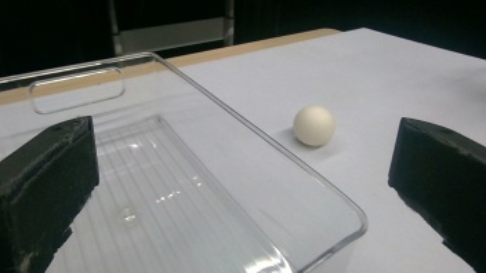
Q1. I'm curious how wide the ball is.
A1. That'd be about 3.9 cm.

